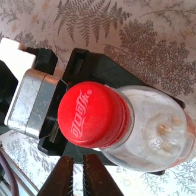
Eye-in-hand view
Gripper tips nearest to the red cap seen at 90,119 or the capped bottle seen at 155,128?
The red cap is the nearer one.
